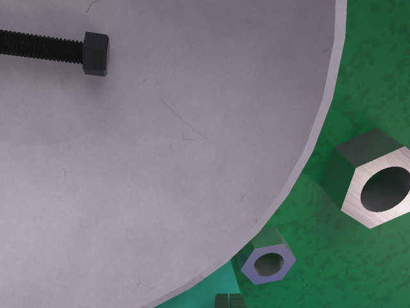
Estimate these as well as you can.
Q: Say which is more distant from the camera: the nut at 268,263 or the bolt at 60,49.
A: nut
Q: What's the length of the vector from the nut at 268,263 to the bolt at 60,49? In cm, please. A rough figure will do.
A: 14
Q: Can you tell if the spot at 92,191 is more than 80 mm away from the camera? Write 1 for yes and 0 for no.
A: 1
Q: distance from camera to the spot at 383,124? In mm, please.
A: 162
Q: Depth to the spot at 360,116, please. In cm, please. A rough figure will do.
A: 16
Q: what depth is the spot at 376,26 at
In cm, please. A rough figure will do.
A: 14
